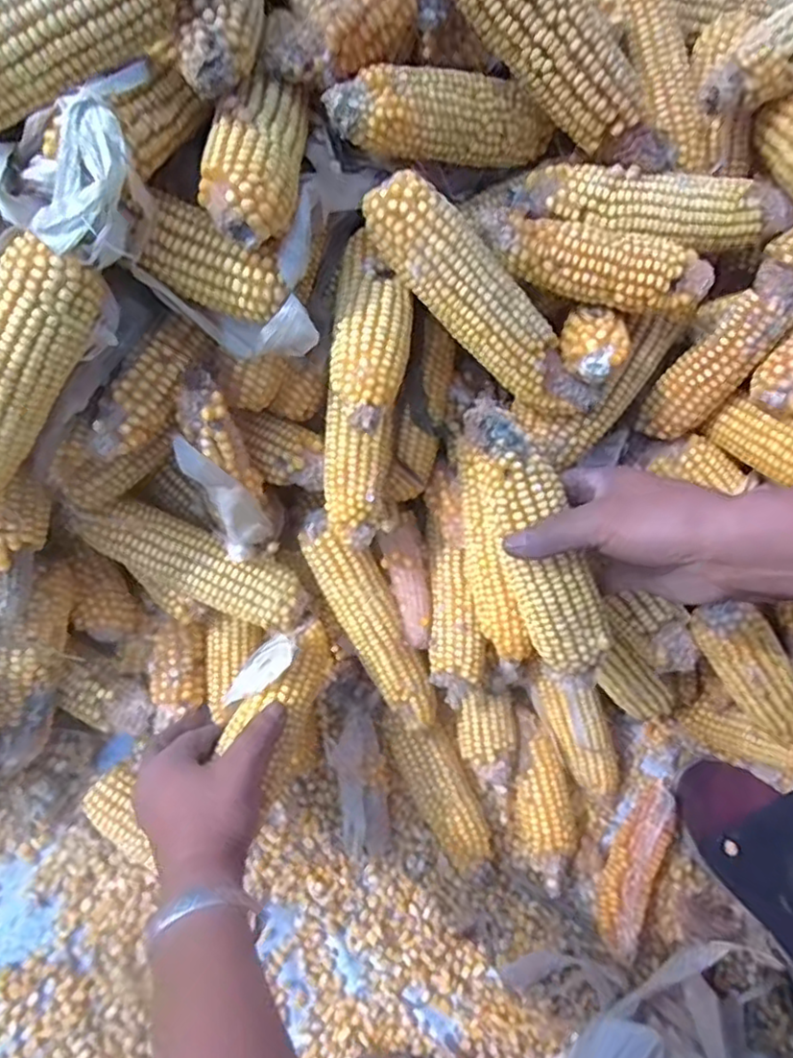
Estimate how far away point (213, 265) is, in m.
0.366
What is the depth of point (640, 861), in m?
0.556
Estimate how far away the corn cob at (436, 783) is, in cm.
57.1
